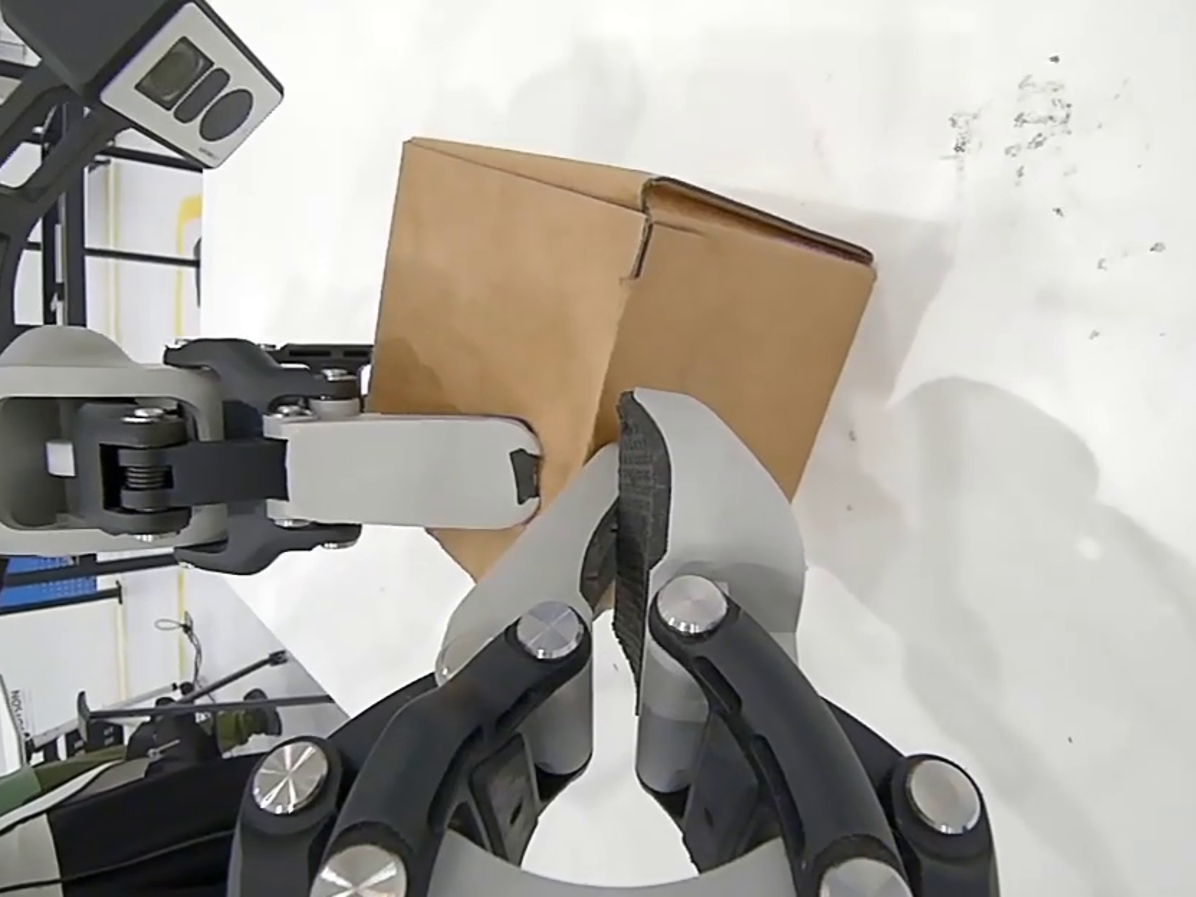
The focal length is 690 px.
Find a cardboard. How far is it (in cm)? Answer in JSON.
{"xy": [542, 288], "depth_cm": 12.8}
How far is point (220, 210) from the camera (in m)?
0.490
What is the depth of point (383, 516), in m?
0.133
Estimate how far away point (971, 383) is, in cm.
14.4
